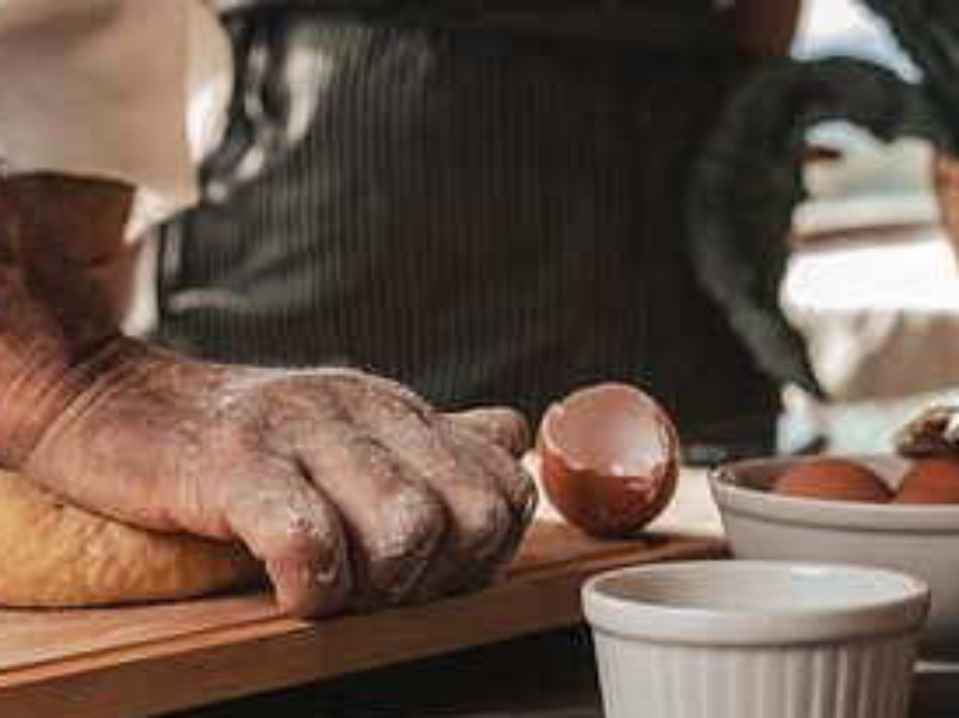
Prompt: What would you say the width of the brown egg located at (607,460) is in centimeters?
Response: about 5 centimeters

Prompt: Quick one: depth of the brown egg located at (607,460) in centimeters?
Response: about 137 centimeters

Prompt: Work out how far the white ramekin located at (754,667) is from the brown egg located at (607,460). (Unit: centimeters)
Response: about 27 centimeters

